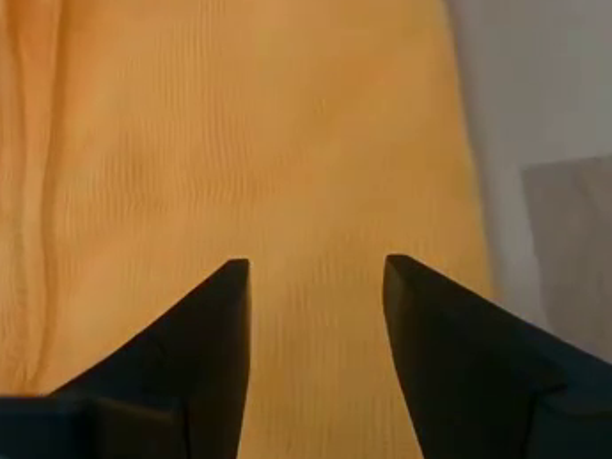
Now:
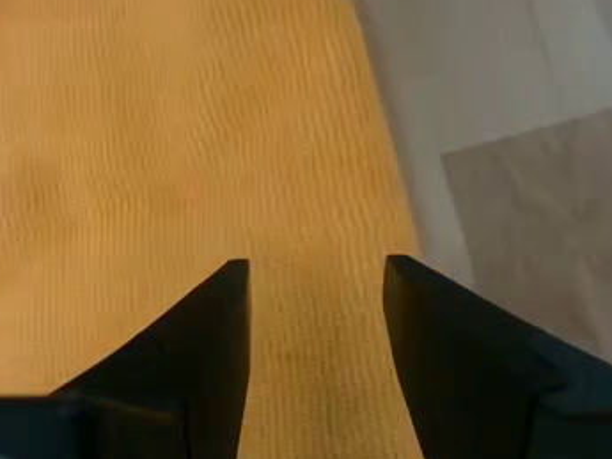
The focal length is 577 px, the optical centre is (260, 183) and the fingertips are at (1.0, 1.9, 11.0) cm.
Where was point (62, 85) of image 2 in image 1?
[168, 75]
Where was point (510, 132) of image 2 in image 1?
[596, 152]
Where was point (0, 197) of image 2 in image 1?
[103, 171]
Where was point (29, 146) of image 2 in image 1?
[133, 127]
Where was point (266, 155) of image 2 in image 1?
[348, 153]
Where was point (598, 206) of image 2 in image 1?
out of view
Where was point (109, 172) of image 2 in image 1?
[202, 154]
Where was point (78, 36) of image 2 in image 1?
[187, 29]
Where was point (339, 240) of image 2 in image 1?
[410, 242]
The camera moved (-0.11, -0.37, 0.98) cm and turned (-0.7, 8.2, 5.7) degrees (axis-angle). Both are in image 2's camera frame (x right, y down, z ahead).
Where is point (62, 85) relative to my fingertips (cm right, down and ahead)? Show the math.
Same point in image 1: (168, 75)
Lens distortion: small
Corrected for the turn = (168, 75) rotated by (0.7, -8.2, -5.7) degrees = (69, 78)
Shift in x = 69 − 62 = 7 px, too small to triangulate
Estimated depth ≈ 17.3 cm
Right of the camera = (x − centre x) × depth ÷ focal length = (62 − 260) × 17.3 ÷ 577 = -5.9 cm
Down from the camera = (y − centre y) × depth ÷ focal length = (85 − 183) × 17.3 ÷ 577 = -2.9 cm
Offset = (right, down, depth) − fingertips = (-5.9, -2.9, 17.3) − (1.0, 1.9, 11.0) = (-6.9, -4.8, 6.3) cm
Between the fingers? no
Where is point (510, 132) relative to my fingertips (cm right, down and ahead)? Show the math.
Same point in image 1: (596, 152)
Lens distortion: small
Corrected for the turn = (596, 152) rotated by (0.7, -8.2, -5.7) degrees = (489, 120)
Shift in x = 489 − 510 = -21 px
Pixels from centre = 489 − 260 = 229 px
Depth = (focal length × move right − pixels from centre × move ahead) ÷ shift = (577 × (-0.11) − 229 × 0.98) ÷ (-21) = (-63.47 − 224.42) ÷ (-21) = -287.89 ÷ (-21) = 13.7 cm
Right of the camera = (x − centre x) × depth ÷ focal length = (510 − 260) × 13.7 ÷ 577 = 5.9 cm
Down from the camera = (y − centre y) × depth ÷ focal length = (132 − 183) × 13.7 ÷ 577 = -1.2 cm
Offset = (right, down, depth) − fingertips = (5.9, -1.2, 13.7) − (1.0, 1.9, 11.0) = (4.9, -3.1, 2.7) cm
Between the fingers? no
